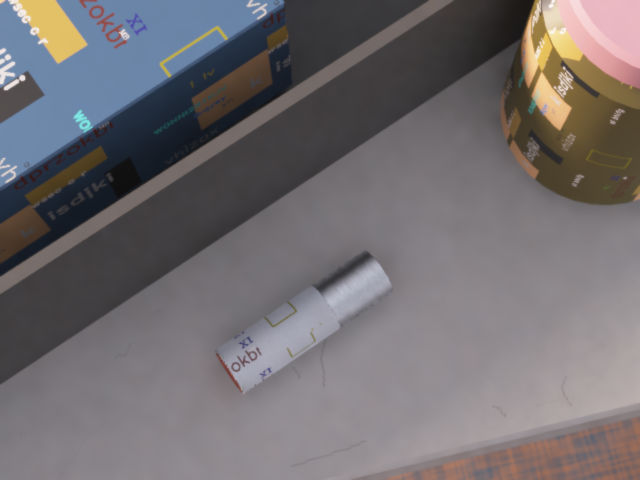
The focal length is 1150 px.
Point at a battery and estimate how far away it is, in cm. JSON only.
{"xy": [304, 321], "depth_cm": 40.1}
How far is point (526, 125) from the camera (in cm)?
40.8
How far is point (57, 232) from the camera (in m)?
0.417
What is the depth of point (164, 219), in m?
0.377
